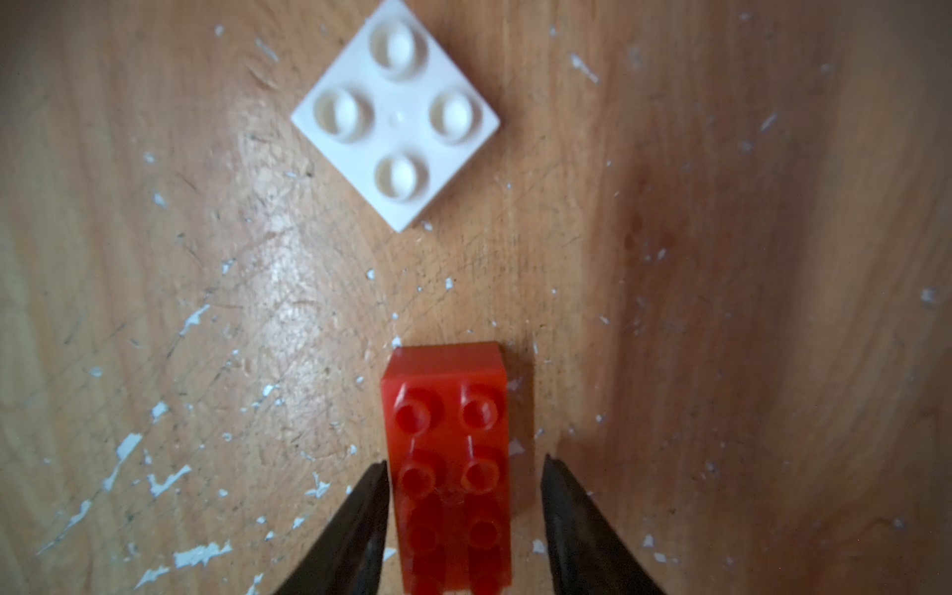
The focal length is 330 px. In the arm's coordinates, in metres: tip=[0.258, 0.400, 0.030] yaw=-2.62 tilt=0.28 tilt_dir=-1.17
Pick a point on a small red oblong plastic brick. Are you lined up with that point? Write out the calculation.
Small red oblong plastic brick: pixel (446, 407)
Spot straight below the gripper: (468, 479)
Error right in the picture ≈ -0.006 m
Error up in the picture ≈ 0.025 m
Picture right, in the arm's axes = (cos(yaw), sin(yaw)) = (cos(-2.62), sin(-2.62)) = (-0.867, -0.498)
Picture up, in the arm's axes = (-sin(yaw), cos(yaw)) = (0.498, -0.867)
Move = error right × picture right + error up × picture up = -0.006 × (-0.867, -0.498) + 0.025 × (0.498, -0.867) = (0.018, -0.019) m
Target = tip + move = (0.258, 0.400) + (0.018, -0.019) = (0.276, 0.381) m
Length of the move = √(0.018² + (-0.019)²) = 0.026 m
Lined up (within 0.02 m)? 0.026 ≥ 0.02, so no
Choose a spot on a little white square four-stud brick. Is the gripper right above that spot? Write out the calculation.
Little white square four-stud brick: pixel (396, 112)
Spot straight below the gripper: (468, 479)
Error right in the picture ≈ -0.016 m
Error up in the picture ≈ 0.089 m
Picture right, in the arm's axes = (cos(yaw), sin(yaw)) = (cos(-2.62), sin(-2.62)) = (-0.867, -0.498)
Picture up, in the arm's axes = (-sin(yaw), cos(yaw)) = (0.498, -0.867)
Move = error right × picture right + error up × picture up = -0.016 × (-0.867, -0.498) + 0.089 × (0.498, -0.867) = (0.058, -0.069) m
Target = tip + move = (0.258, 0.400) + (0.058, -0.069) = (0.316, 0.331) m
Length of the move = √(0.058² + (-0.069)²) = 0.090 m
Lined up (within 0.02 m)? 0.090 ≥ 0.02, so no
